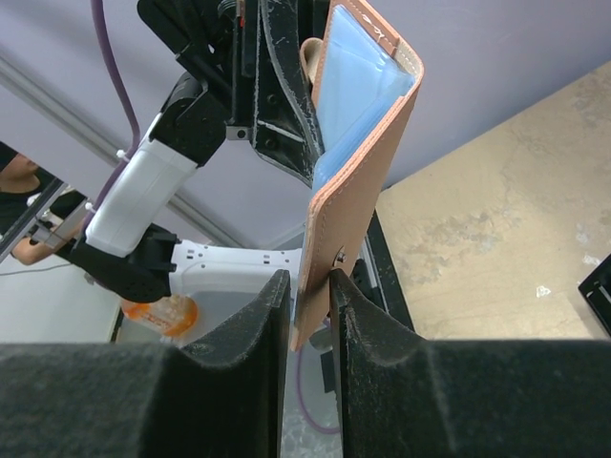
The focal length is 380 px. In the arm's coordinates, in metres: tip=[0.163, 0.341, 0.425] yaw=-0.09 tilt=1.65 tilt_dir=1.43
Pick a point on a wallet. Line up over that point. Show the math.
Wallet: at (366, 71)
Where the gripper would land: below the picture
Error right in the picture ≈ 0.050 m
Error up in the picture ≈ 0.071 m
Picture right, in the arm's axes = (cos(yaw), sin(yaw)) = (cos(-0.09), sin(-0.09)) = (0.996, -0.090)
Picture up, in the arm's axes = (-sin(yaw), cos(yaw)) = (0.090, 0.996)
Move = error right × picture right + error up × picture up = 0.050 × (0.996, -0.090) + 0.071 × (0.090, 0.996) = (0.056, 0.066) m
Goal = tip + move = (0.163, 0.341) + (0.056, 0.066) = (0.219, 0.407) m
Length of the move = √(0.056² + 0.066²) = 0.087 m
Lined up to begin with (within 0.02 m)? 0.087 ≥ 0.02, so no
